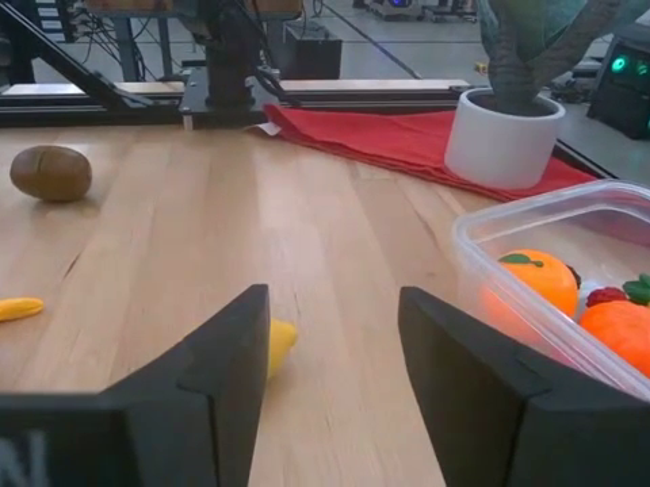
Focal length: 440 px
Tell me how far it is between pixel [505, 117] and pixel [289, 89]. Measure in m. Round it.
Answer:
0.31 m.
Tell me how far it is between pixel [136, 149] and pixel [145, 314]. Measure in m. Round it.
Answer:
0.27 m.
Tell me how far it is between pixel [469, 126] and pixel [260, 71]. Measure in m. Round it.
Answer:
0.28 m.
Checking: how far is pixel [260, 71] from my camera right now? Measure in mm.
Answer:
563 mm.
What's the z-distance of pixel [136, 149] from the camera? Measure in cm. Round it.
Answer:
49 cm.
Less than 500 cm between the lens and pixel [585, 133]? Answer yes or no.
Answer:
Yes.
